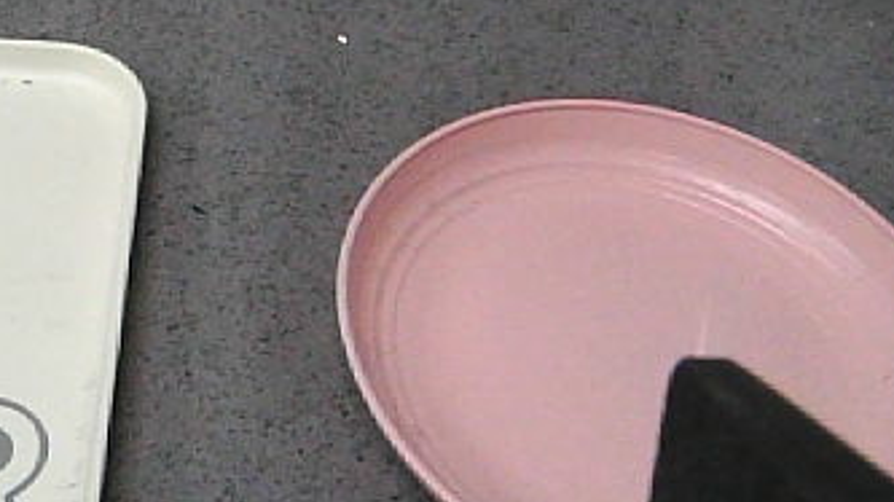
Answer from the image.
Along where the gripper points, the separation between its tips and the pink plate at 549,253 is 0.30 m.
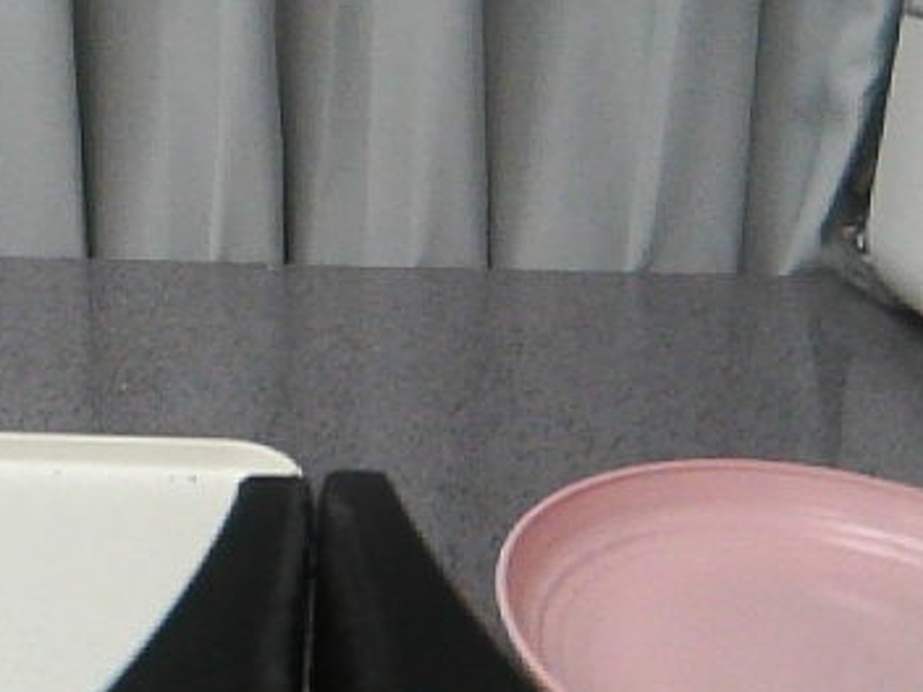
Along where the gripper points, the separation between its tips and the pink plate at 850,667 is 0.22 m.
